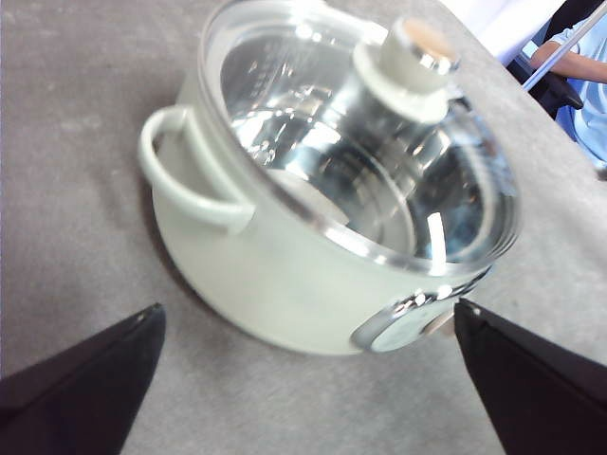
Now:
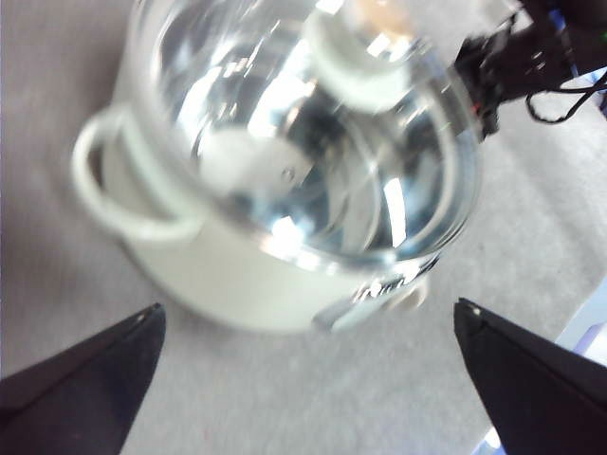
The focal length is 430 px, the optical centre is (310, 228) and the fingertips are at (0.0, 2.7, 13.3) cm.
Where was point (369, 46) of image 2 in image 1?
[421, 58]
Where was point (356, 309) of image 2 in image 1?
[397, 326]
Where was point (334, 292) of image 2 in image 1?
[377, 298]
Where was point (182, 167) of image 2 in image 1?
[242, 150]
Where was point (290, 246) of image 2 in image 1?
[339, 232]
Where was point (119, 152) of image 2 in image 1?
[180, 145]
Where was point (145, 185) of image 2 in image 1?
[203, 170]
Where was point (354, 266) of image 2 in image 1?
[401, 266]
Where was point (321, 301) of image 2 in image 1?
[363, 309]
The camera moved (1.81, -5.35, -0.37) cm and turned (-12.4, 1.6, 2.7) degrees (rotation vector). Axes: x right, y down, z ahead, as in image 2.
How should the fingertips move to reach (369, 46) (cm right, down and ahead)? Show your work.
Same point in image 1: (421, 58)
Lens distortion: small
Corrected for the turn = (421, 58) rotated by (12.4, -1.6, -2.7) degrees = (410, -66)
Parallax in y = -66 - 46 = -112 px
Pixels from centre = -66 - 228 = -294 px
Depth = (focal length × move down - pixels from centre × move ahead) / parallax = (430 × (-5.35) - (-294) × (-0.37)) / (-112) = (-2300.5 - 108.78) / (-112) = -2409.28 / (-112) = 21.5 cm
Right of the camera = (x - centre x) × depth / focal length = (369 - 310) × 21.5 / 430 = 3.0 cm
Down from the camera = (y - centre y) × depth / focal length = (46 - 228) × 21.5 / 430 = -9.1 cm
Offset = (right, down, depth) - fingertips = (3.0, -9.1, 21.5) - (0.0, 2.7, 13.3) = (3.0, -11.8, 8.2) cm
If I closed now, would that point be between the fingertips? no
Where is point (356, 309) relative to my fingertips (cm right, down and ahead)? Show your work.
Same point in image 1: (397, 326)
Lens distortion: small
Corrected for the turn = (397, 326) rotated by (12.4, -1.6, -2.7) degrees = (385, 227)
Parallax in y = 227 - 309 = -82 px
Pixels from centre = 227 - 228 = -1 px
Depth = (focal length × move down - pixels from centre × move ahead) / parallax = (430 × (-5.35) - (-1) × (-0.37)) / (-82) = (-2300.5 - 0.37) / (-82) = -2300.87 / (-82) = 28.1 cm
Right of the camera = (x - centre x) × depth / focal length = (356 - 310) × 28.1 / 430 = 3.0 cm
Down from the camera = (y - centre y) × depth / focal length = (309 - 228) × 28.1 / 430 = 5.3 cm
Offset = (right, down, depth) - fingertips = (3.0, 5.3, 28.1) - (0.0, 2.7, 13.3) = (3.0, 2.6, 14.8) cm
If I closed now, would that point be between the fingertips? no
